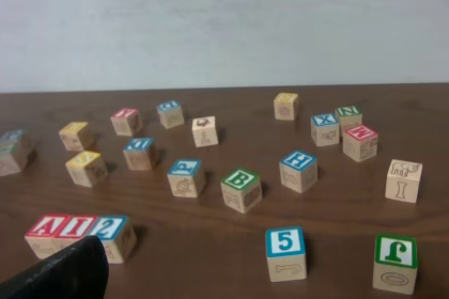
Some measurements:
Prompt: Please tell me the depth of the blue-edged cube near (299, 162) as seen from the camera.
Response: 37.0 cm

Prompt: open gripper how much for the blue-edged cube near (299, 162)?
Response: 3.9 cm

Prompt: how far away is the block near (395, 267) from the camera in this shot
Response: 25.1 cm

Prompt: Please estimate how far the blue-edged cube near (299, 162) lies from the block near (395, 267).
Response: 15.0 cm

Prompt: Looking at the block near (395, 267), how wide is it?
Response: 3.1 cm

